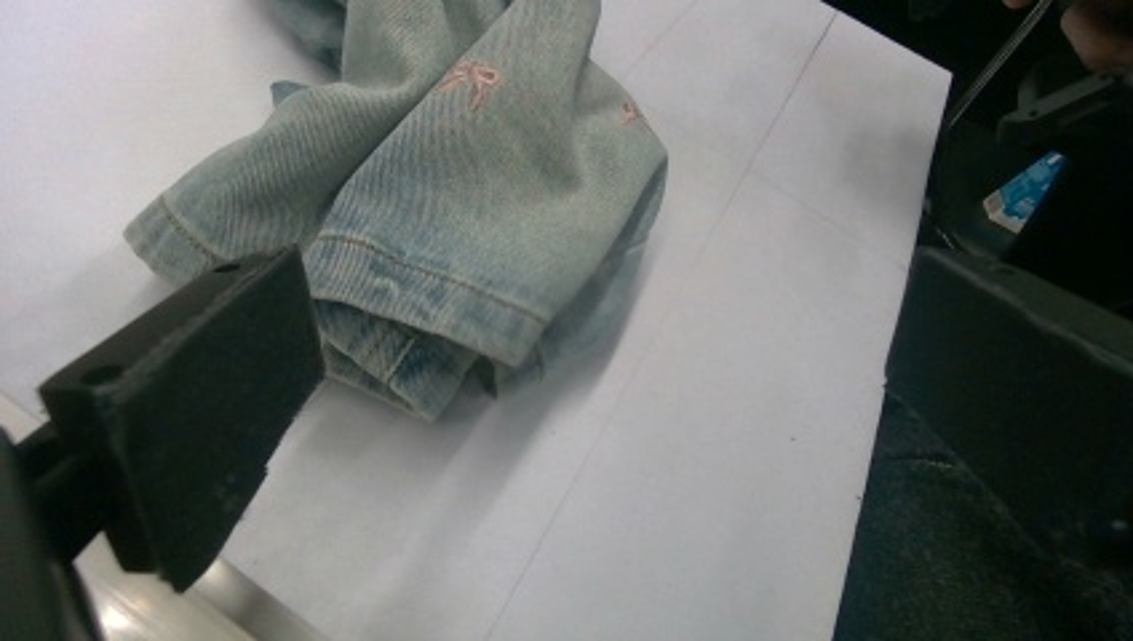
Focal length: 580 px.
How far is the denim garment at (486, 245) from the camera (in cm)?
18.5
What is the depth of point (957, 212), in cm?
78.7
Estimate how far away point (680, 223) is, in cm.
29.7
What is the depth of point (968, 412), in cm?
7.5
